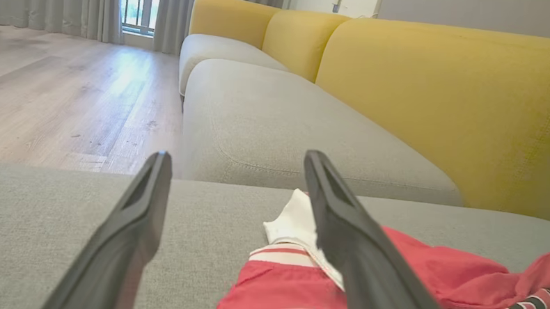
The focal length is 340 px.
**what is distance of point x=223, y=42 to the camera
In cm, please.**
213.3 cm

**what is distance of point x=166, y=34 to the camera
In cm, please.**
329.9 cm

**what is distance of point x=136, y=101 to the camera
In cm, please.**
174.5 cm

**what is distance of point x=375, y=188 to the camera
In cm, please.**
67.5 cm

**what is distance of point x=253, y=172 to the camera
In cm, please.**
60.3 cm

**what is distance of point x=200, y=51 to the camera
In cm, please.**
170.7 cm

